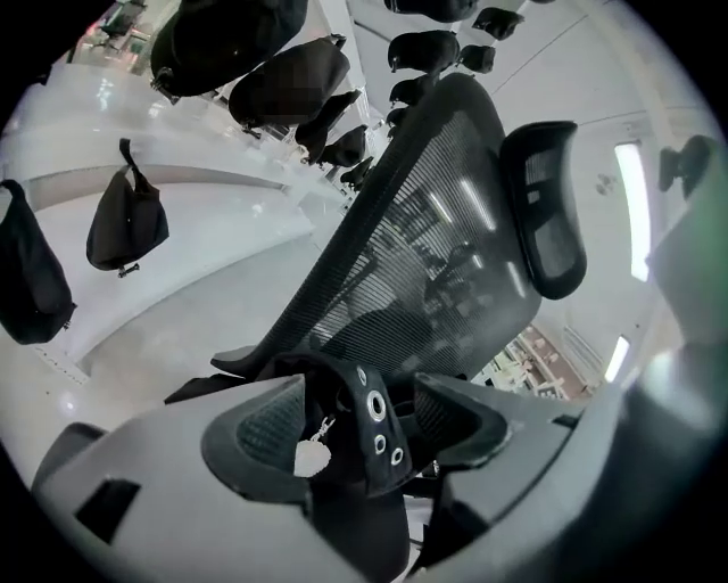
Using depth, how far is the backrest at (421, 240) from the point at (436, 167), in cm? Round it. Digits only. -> 8
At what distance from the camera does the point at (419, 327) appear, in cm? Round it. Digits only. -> 24
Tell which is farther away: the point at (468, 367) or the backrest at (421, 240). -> point at (468, 367)
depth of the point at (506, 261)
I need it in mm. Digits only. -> 246
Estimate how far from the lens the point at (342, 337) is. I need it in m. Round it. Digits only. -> 0.21
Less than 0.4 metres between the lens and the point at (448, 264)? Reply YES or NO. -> YES.
